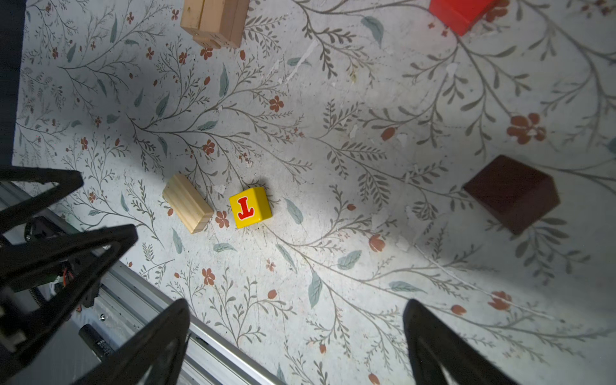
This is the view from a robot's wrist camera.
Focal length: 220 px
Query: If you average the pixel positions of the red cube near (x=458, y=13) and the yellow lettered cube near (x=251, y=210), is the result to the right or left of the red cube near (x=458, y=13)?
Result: left
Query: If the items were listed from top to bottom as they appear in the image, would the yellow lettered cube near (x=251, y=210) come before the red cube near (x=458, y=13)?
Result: no
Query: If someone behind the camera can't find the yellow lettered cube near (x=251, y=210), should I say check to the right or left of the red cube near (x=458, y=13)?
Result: left
